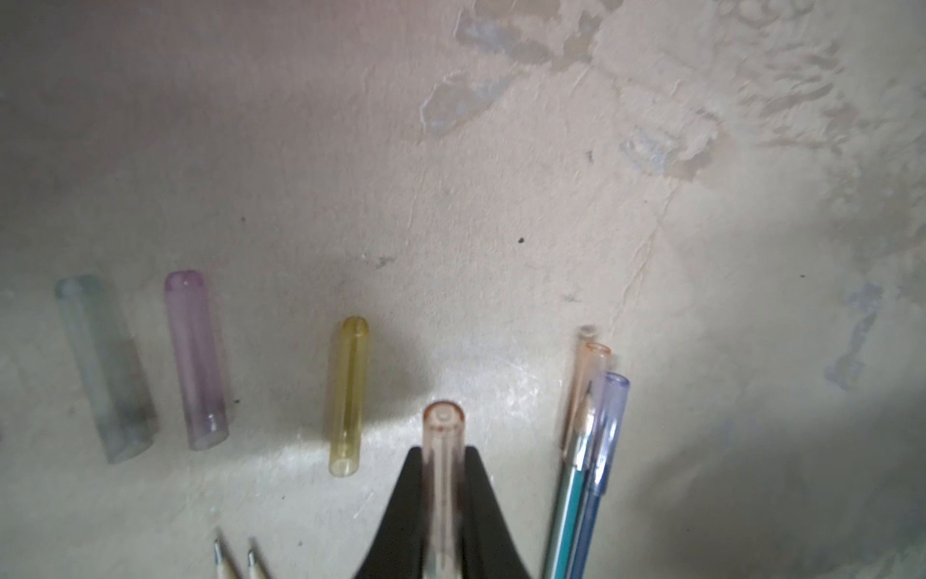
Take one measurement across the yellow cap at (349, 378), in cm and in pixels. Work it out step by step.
True size ≈ 5.3 cm
Edges: (341, 476), (355, 316)
Size in the image = √((355 − 341)² + (476 − 316)²) = 161 px
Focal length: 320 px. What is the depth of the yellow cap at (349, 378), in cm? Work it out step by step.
Distance from the camera = focal length × true size / size in the image = 320 × 5.3 / 161 = 10.5 cm
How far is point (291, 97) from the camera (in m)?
0.094
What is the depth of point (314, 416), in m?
0.108
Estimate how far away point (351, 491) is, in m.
0.114
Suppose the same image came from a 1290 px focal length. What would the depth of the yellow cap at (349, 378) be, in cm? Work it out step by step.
Distance from the camera = focal length × true size / size in the image = 1290 × 5.3 / 161 = 42.5 cm
